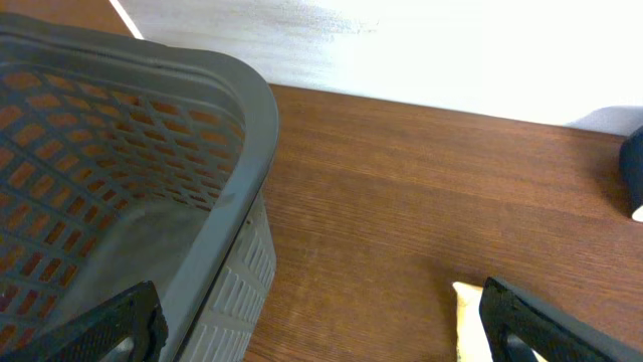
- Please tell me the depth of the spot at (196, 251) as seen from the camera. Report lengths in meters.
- 0.146 meters or so.
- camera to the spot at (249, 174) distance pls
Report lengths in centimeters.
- I'd say 16.6 centimeters.
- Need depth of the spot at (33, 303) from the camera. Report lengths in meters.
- Roughly 0.361 meters from the viewpoint.
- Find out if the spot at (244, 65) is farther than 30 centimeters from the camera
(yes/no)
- no
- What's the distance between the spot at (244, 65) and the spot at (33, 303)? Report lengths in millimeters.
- Around 377 millimeters, point to point.
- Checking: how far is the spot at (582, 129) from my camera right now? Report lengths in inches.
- I'd say 19.5 inches.
